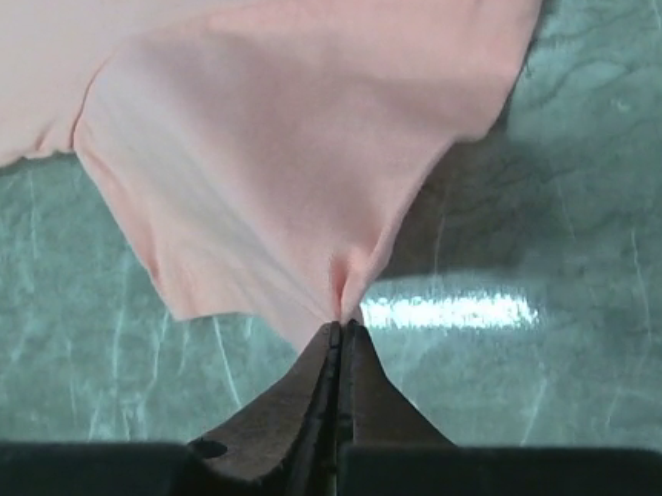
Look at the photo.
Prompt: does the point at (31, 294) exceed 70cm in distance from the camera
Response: no

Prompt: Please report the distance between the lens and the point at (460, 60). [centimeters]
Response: about 20.4cm

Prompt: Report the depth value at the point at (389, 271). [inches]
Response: about 9.3in

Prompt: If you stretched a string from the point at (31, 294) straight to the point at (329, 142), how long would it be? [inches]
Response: about 9.1in

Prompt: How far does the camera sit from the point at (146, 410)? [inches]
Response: about 12.6in

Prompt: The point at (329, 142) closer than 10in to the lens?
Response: yes

